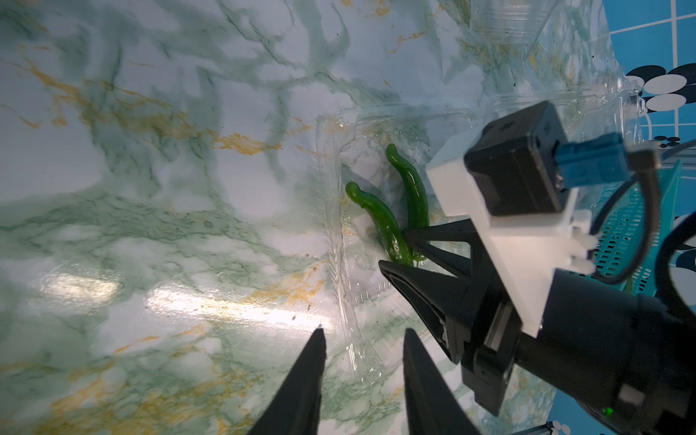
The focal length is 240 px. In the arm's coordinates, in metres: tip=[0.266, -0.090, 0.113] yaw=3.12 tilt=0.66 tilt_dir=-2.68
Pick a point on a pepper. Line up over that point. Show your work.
Pepper: at (392, 239)
Spot straight below the gripper: (280, 256)
Gap right in the image ≈ 0.091 m
Gap up in the image ≈ 0.001 m
Image right, in the arm's axes = (cos(yaw), sin(yaw)) = (cos(3.12), sin(3.12)) = (-1.000, 0.022)
Image up, in the arm's axes = (-sin(yaw), cos(yaw)) = (-0.022, -1.000)
Move = gap right × image right + gap up × image up = 0.091 × (-1.000, 0.022) + 0.001 × (-0.022, -1.000) = (-0.091, 0.001) m
New position = tip + move = (0.266, -0.090) + (-0.091, 0.001) = (0.175, -0.089) m
Distance to move = √((-0.091)² + 0.001²) = 0.091 m
Lined up before moving (within 0.02 m)? 0.091 ≥ 0.02, so no
